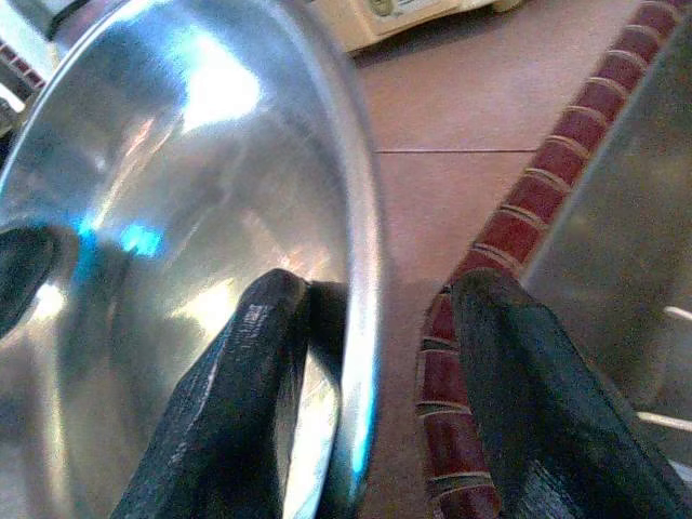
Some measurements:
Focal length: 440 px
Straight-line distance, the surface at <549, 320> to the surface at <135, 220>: 5.8 inches.
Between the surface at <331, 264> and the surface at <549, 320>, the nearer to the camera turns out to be the surface at <549, 320>.
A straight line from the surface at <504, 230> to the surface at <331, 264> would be 2.8 inches long.
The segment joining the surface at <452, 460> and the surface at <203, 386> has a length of 3.0 inches.
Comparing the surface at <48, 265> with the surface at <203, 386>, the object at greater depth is the surface at <48, 265>.
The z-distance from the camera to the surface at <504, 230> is 6.2 inches.
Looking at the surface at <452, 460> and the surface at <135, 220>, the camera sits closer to the surface at <452, 460>.
